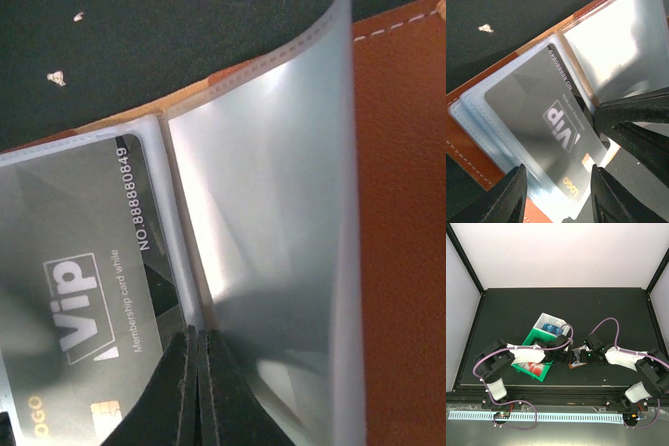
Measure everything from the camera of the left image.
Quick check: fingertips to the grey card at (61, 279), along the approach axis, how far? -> 11 mm
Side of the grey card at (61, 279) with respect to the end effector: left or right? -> Left
